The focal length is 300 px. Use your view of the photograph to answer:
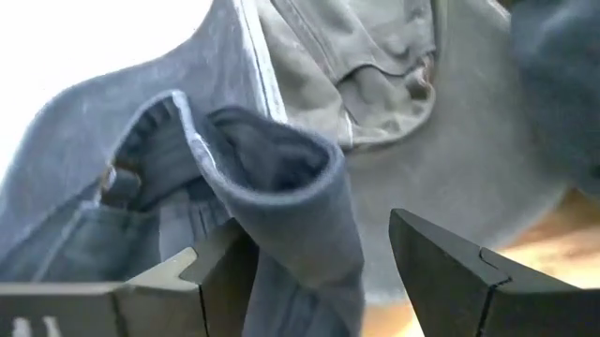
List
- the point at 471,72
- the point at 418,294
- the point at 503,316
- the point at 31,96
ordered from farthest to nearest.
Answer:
the point at 31,96, the point at 471,72, the point at 418,294, the point at 503,316

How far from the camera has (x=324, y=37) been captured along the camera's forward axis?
7.78 inches

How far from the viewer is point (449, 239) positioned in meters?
0.08

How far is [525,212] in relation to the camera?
15.6 centimetres

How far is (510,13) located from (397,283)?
0.14m

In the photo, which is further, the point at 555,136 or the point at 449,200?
the point at 449,200

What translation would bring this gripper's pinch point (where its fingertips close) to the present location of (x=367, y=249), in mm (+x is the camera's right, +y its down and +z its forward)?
(24, 22, 50)

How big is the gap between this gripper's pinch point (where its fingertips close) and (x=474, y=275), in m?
0.05

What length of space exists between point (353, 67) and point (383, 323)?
0.494 ft

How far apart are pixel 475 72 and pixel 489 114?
2.4 cm

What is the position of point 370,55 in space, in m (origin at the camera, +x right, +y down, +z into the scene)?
(0.044, -0.073, 0.192)

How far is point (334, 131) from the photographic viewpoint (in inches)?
6.83

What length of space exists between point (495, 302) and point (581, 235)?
15.8cm

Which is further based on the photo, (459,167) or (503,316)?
(459,167)

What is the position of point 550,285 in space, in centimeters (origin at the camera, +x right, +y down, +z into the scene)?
(4.8, 2.2, 5.7)

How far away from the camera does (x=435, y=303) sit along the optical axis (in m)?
0.08

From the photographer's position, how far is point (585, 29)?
0.10 metres

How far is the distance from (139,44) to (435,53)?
0.21 m

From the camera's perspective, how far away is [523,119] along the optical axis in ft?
0.50

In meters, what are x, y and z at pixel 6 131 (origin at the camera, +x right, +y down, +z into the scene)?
(-0.217, -0.029, 0.220)

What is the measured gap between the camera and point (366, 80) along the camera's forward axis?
0.631ft

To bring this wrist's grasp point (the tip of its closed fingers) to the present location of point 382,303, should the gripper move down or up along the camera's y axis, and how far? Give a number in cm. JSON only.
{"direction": "down", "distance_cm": 5.0}

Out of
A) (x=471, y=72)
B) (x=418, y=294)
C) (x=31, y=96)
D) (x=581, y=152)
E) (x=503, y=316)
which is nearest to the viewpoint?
(x=503, y=316)

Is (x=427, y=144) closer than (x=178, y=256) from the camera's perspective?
No

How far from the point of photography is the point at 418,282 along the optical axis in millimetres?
86

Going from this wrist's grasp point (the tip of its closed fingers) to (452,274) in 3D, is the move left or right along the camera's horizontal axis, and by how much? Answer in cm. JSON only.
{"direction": "right", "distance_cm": 2.5}

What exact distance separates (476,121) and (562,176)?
0.05 m
